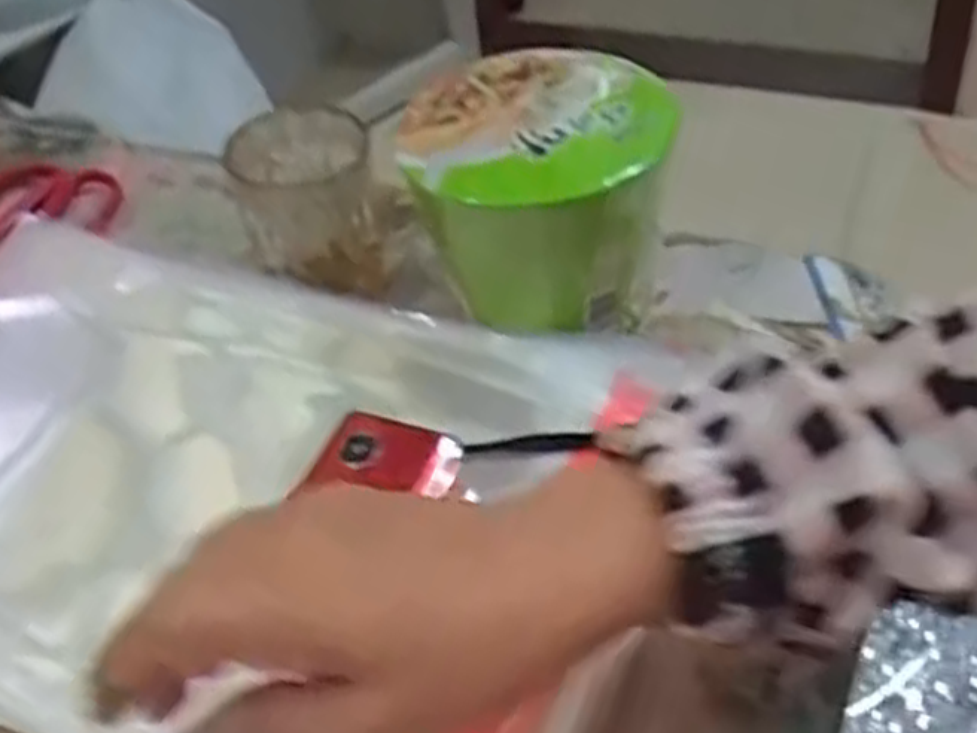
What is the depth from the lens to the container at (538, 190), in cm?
54.5
